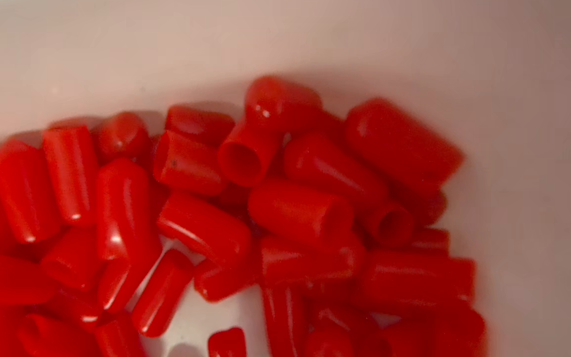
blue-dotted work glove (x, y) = can't see any blue-dotted work glove
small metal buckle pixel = not found
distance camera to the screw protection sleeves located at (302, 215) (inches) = 2.8
